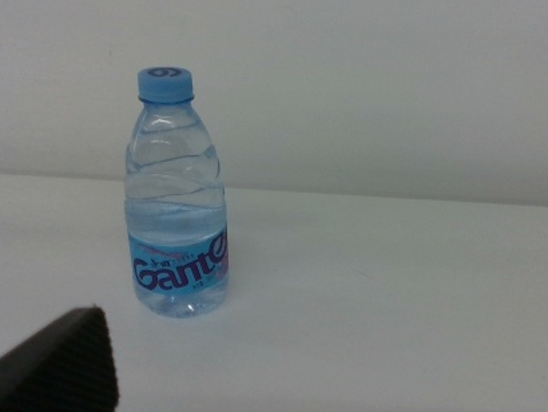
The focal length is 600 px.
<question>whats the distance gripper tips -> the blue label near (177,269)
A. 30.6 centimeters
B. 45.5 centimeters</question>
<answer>A. 30.6 centimeters</answer>
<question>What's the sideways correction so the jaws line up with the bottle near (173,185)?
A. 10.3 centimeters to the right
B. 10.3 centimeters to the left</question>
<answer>B. 10.3 centimeters to the left</answer>
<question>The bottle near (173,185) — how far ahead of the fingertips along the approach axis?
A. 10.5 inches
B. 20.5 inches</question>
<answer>A. 10.5 inches</answer>
